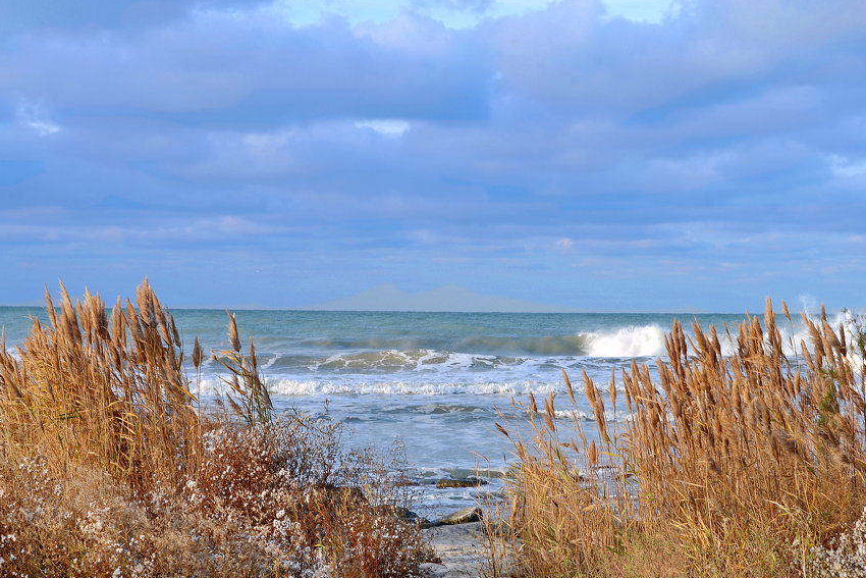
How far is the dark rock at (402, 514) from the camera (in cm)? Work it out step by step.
Opposite edges: (380, 506), (430, 524)
Physical span ≈ 36.7 cm
Span in the image = √((430 - 380)² + (524 - 506)²) = 53 px
Focal length ≈ 950 px
Distance = focal length × physical span / span in the image = 950 × 36.7 / 53 = 657.8 cm
